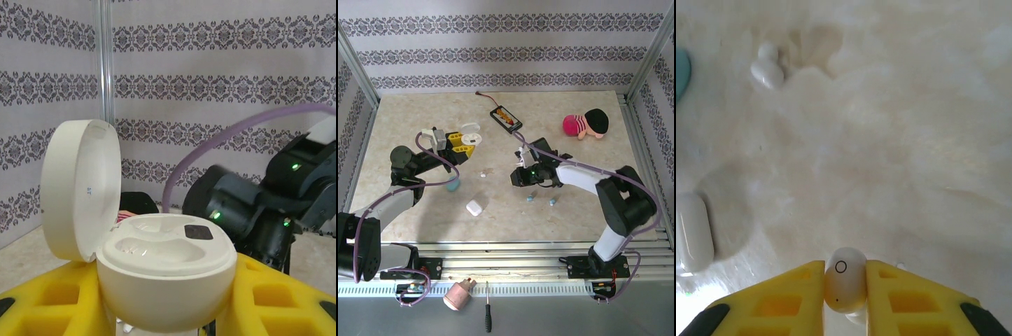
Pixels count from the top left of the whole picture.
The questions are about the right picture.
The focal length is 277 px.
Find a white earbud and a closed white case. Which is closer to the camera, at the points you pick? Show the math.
White earbud: pixel (844, 284), depth ≈ 8.7 cm
Closed white case: pixel (686, 233), depth ≈ 19.3 cm
Depths: 8.7 < 19.3
Closer: white earbud
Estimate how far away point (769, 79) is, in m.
0.161
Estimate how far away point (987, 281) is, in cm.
11.2
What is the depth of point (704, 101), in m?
0.212
